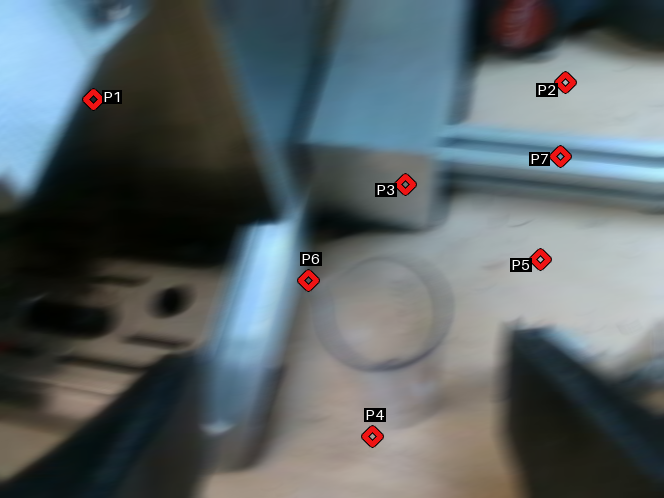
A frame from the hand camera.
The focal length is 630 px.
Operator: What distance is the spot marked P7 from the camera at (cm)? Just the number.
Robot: 39.4
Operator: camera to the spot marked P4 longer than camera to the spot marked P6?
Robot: nope
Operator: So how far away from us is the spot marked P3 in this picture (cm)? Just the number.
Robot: 37.4
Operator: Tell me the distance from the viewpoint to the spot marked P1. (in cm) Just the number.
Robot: 30.9
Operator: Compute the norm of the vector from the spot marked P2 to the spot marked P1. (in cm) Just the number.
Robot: 32.1
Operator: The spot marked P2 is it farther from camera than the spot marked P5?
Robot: yep
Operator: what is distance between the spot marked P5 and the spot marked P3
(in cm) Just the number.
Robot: 9.9
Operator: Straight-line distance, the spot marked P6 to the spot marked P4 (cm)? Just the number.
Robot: 10.8
